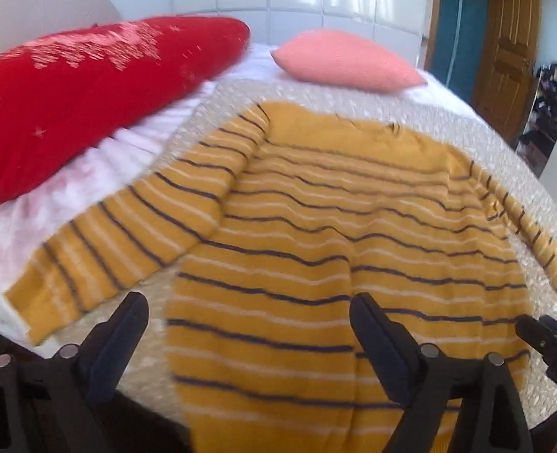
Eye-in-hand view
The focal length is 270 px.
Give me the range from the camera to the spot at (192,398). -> 143 millimeters
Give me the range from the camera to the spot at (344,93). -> 545 millimeters
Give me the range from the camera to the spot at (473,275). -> 212 millimeters
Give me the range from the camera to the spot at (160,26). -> 390 millimeters
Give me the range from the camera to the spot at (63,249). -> 202 millimeters
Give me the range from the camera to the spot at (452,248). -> 243 millimeters
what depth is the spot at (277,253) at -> 228 millimeters
